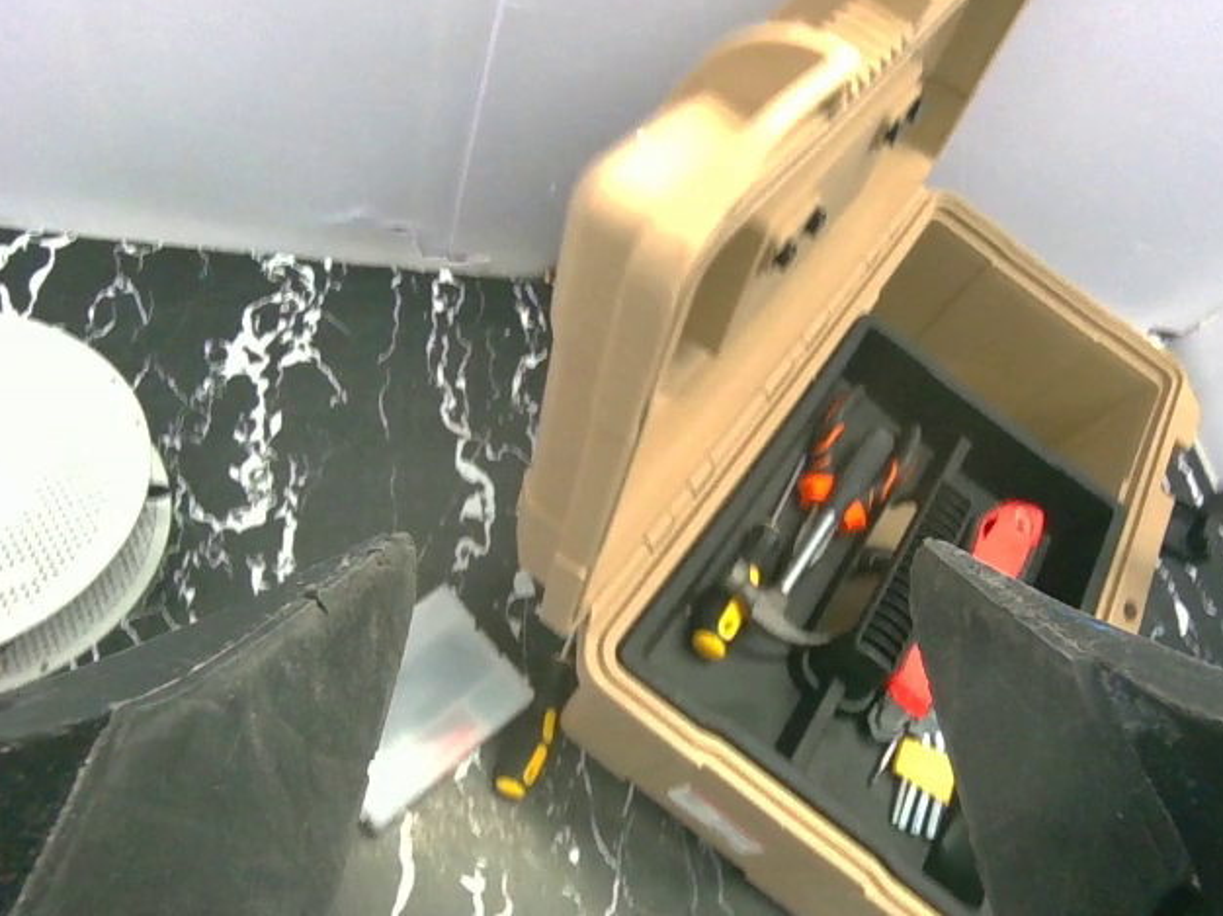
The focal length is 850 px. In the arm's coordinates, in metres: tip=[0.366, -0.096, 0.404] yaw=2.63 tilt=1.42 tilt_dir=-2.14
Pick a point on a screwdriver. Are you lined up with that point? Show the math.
Screwdriver: pixel (530, 735)
Spot straight below the gripper: (437, 826)
Gap right in the picture ~ 0.045 m
Gap up in the picture ~ 0.049 m
Picture right, in the arm's axes = (cos(yaw), sin(yaw)) = (cos(2.63), sin(2.63)) = (-0.872, 0.490)
Picture up, in the arm's axes = (-sin(yaw), cos(yaw)) = (-0.490, -0.872)
Move = gap right * picture right + gap up * picture up = 0.045 * (-0.872, 0.490) + 0.049 * (-0.490, -0.872) = (-0.063, -0.021) m
Target = tip + move = (0.366, -0.096) + (-0.063, -0.021) = (0.303, -0.117) m
Distance to move = sqrt((-0.063)**2 + (-0.021)**2) = 0.066 m
Lined up (within 0.02 m)? 0.066 >= 0.02, so no
